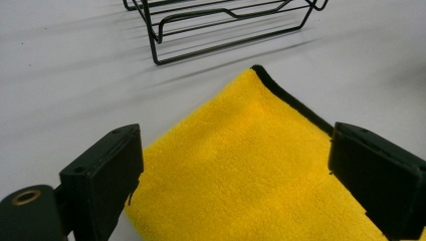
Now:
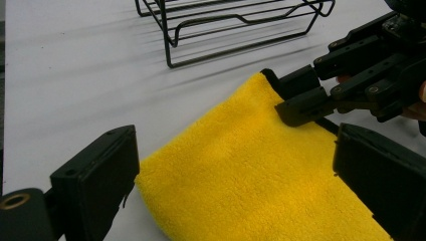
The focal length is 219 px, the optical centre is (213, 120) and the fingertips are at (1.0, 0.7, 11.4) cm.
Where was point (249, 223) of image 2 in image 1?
[232, 229]
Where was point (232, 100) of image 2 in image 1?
[219, 99]
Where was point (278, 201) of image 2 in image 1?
[264, 206]
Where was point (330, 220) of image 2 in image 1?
[317, 226]
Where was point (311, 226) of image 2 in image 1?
[298, 232]
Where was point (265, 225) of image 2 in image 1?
[249, 231]
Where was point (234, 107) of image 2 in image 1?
[221, 105]
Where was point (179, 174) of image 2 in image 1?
[160, 178]
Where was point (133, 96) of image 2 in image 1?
[117, 95]
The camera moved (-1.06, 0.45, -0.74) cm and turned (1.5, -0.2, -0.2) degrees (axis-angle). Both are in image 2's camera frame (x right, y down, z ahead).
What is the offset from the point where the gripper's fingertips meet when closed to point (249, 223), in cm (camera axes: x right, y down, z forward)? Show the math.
Match in image 1: (232, 229)
Lens distortion: small
Without the rotation = (232, 229) rotated by (-1.5, 0.2, 0.2) degrees = (233, 236)
Parallax in x = 233 - 249 = -16 px
Pixels from centre = 233 - 213 = 20 px
Depth = (focal length * move right - pixels from centre * move ahead) / parallax = (219 * (-1.06) - 20 * (-0.74)) / (-16) = (-232.14 - (-14.8)) / (-16) = -217.34 / (-16) = 13.6 cm
Right of the camera = (x - centre x) * depth / focal length = (249 - 213) * 13.6 / 219 = 2.2 cm
Down from the camera = (y - centre y) * depth / focal length = (223 - 120) * 13.6 / 219 = 6.4 cm
From the fingertips = (right, down, depth) - fingertips = (2.2, 6.4, 13.6) - (1.0, 0.7, 11.4) = (1.2, 5.7, 2.2) cm
Between the fingers? no
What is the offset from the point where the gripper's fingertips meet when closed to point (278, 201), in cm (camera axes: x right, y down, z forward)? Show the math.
Match in image 1: (264, 206)
Lens distortion: small
Without the rotation = (264, 206) rotated by (-1.5, 0.2, 0.2) degrees = (265, 213)
Parallax in x = 265 - 278 = -13 px
Pixels from centre = 265 - 213 = 52 px
Depth = (focal length * move right - pixels from centre * move ahead) / parallax = (219 * (-1.06) - 52 * (-0.74)) / (-13) = (-232.14 - (-38.48)) / (-13) = -193.66 / (-13) = 14.9 cm
Right of the camera = (x - centre x) * depth / focal length = (278 - 213) * 14.9 / 219 = 4.4 cm
Down from the camera = (y - centre y) * depth / focal length = (201 - 120) * 14.9 / 219 = 5.5 cm
From the fingertips = (right, down, depth) - fingertips = (4.4, 5.5, 14.9) - (1.0, 0.7, 11.4) = (3.4, 4.8, 3.5) cm
Between the fingers? no
